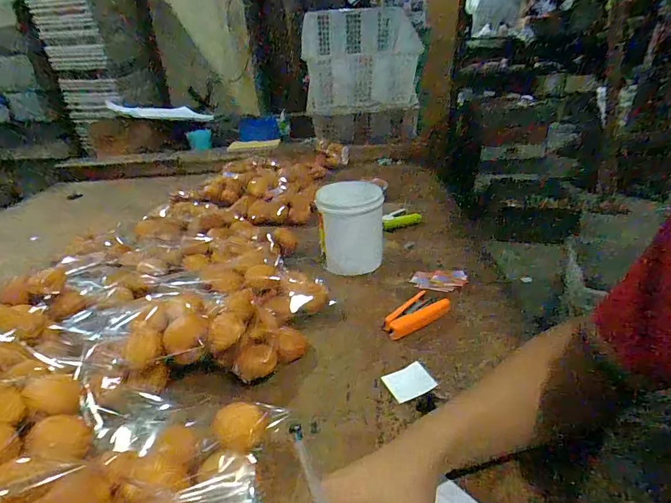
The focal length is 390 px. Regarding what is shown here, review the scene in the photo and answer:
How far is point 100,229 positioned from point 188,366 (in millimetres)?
1072

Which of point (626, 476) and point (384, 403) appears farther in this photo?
point (384, 403)

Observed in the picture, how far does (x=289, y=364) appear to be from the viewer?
46.5 cm

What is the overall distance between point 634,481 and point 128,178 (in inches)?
55.20

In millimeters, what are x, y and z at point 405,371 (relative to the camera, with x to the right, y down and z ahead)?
(82, 140, 455)

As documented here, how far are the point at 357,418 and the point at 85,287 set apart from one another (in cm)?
47.9

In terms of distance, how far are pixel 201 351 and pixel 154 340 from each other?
0.055m

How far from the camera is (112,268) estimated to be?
0.667 m

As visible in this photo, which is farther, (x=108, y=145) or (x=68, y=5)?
(x=68, y=5)

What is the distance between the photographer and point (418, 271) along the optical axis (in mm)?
659

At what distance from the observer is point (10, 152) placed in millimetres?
1267

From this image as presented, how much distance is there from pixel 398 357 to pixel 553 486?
19.6 cm

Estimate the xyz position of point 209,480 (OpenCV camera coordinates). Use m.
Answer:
(-0.105, 0.191, 0.323)

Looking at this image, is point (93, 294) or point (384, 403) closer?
point (384, 403)

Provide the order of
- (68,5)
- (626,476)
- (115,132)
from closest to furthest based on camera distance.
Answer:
(626,476) < (115,132) < (68,5)

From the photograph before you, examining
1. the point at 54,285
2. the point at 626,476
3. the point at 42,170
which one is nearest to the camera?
the point at 626,476

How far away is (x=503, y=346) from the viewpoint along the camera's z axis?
0.484m

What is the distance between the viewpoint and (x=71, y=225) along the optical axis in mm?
1291

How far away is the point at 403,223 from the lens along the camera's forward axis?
0.803m

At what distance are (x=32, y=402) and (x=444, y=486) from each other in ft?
1.255

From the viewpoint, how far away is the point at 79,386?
0.402 metres

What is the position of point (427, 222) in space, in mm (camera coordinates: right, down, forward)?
(189, -58, 807)

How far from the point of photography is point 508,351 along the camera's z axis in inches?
18.75
